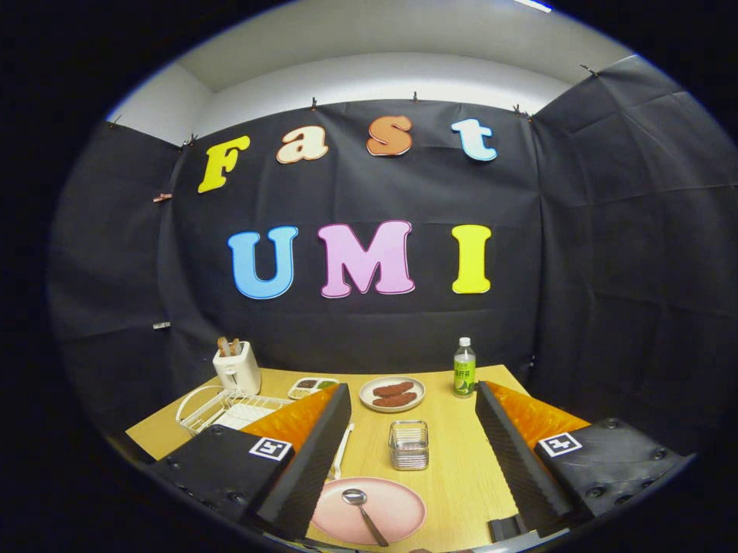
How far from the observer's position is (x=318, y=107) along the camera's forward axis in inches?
35.17

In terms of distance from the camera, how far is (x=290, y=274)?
2.936 feet

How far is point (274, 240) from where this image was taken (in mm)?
895

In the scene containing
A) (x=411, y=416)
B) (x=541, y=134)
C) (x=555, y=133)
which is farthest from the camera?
(x=541, y=134)

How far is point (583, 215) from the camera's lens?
0.656 m

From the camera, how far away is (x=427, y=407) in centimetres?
58.3

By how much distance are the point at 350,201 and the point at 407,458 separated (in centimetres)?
88.8

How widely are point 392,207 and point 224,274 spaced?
0.733 metres

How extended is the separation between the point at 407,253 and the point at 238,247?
0.663 m

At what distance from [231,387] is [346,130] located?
45.32 inches

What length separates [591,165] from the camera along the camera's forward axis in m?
0.566

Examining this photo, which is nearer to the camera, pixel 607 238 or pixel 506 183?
pixel 607 238

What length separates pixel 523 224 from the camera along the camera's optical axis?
0.866 meters

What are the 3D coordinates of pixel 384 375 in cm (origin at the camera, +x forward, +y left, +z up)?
(85.1, -4.6, -41.1)

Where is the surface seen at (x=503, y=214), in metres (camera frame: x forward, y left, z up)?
(0.868, -0.523, 0.292)

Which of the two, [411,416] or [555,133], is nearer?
[411,416]

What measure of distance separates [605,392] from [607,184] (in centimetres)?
87.1

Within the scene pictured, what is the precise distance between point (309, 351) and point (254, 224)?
23.50 inches

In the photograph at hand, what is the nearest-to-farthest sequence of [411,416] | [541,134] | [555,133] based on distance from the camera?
[411,416], [555,133], [541,134]

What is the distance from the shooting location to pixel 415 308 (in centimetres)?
88.0

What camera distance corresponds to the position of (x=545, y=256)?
856 mm

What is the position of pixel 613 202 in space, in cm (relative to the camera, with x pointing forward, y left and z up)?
(50.6, -80.2, 31.4)

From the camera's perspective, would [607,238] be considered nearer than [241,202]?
Yes
